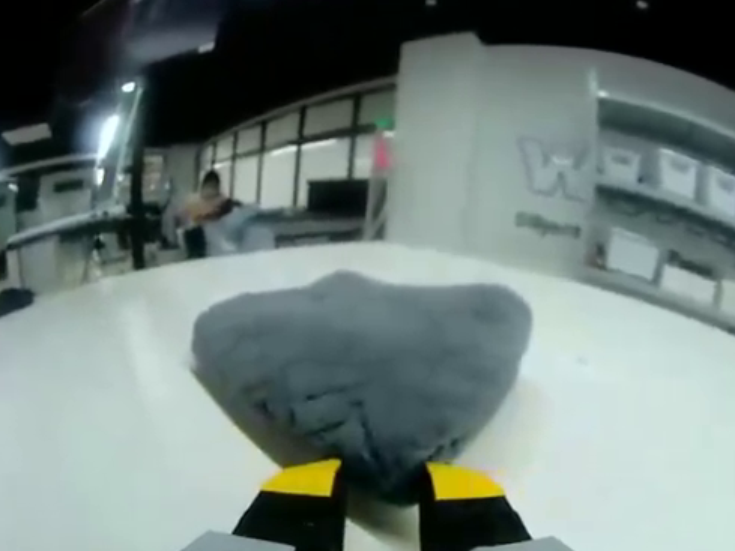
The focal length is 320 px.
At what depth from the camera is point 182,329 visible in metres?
0.279

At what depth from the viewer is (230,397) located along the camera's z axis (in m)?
0.183

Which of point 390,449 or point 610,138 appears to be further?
point 610,138

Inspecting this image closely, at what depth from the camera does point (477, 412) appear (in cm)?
12.7

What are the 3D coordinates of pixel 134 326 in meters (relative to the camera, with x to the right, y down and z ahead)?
(-0.251, 0.045, 0.274)

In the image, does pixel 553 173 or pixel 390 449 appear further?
pixel 553 173

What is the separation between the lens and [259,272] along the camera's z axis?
0.537m

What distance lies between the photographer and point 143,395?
0.548 feet

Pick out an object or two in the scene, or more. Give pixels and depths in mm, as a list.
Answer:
- grey towel (361, 373): 148 mm

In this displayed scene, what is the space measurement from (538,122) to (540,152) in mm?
268

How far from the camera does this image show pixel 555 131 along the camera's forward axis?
6.661 feet

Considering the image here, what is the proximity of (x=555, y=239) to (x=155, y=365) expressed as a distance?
100.61 inches

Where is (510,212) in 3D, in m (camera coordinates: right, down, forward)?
(1.135, -0.534, 2.361)

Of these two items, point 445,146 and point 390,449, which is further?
point 445,146

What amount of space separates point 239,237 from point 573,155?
2.607 m

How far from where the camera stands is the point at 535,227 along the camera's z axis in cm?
224.8

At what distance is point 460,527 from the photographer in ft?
0.200

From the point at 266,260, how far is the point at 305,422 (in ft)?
1.832
